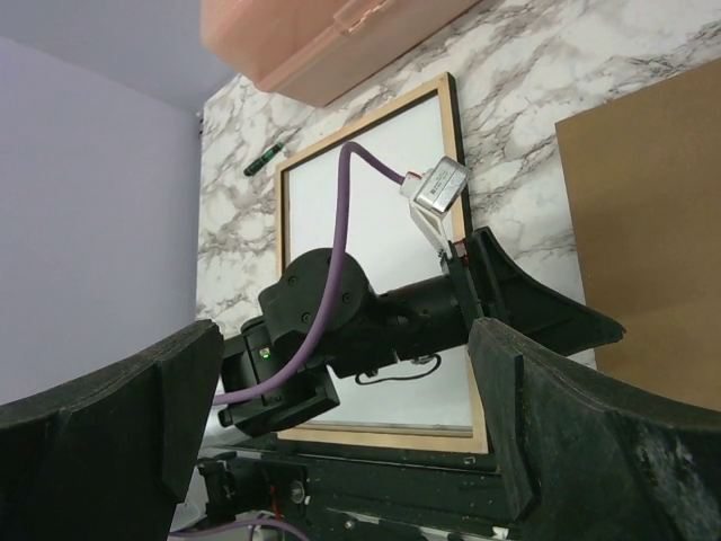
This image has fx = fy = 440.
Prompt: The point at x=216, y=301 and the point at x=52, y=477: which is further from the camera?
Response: The point at x=216, y=301

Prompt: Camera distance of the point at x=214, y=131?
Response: 95.3 cm

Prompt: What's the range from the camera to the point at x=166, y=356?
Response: 10.8 cm

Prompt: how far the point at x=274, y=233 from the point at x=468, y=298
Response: 51.2 cm

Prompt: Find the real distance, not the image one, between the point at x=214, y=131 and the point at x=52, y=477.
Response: 98.6 cm

